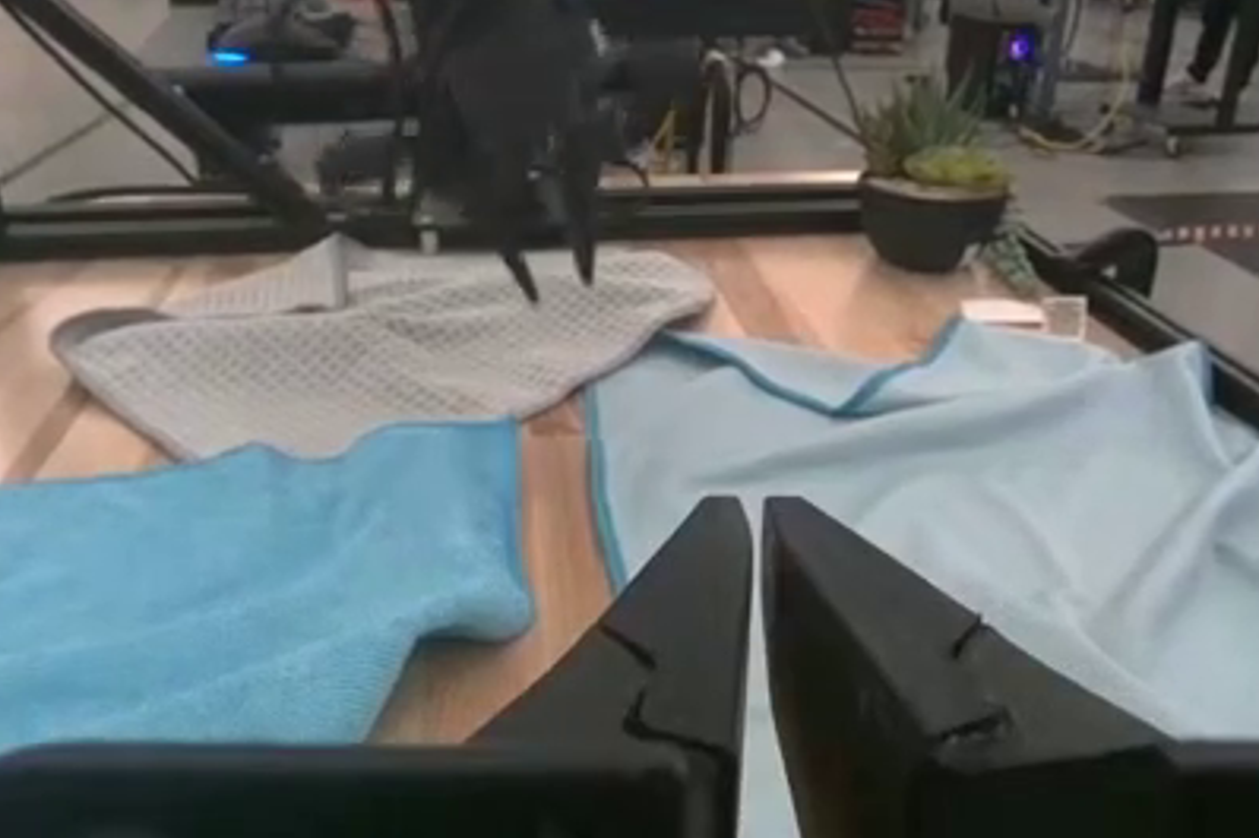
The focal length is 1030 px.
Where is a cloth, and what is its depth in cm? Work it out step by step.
Location: (238, 368)
Endpoints: (92, 393), (697, 274)
Size in the image = sqrt((697 - 92)**2 + (393 - 274)**2) = 617 px
True size ~ 34.5 cm
Depth = focal length * true size / size in the image = 1030 * 34.5 / 617 = 57.6 cm
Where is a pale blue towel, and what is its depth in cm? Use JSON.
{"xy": [1172, 551], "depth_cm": 40.9}
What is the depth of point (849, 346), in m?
0.602
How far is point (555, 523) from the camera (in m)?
0.422
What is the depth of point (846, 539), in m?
0.093
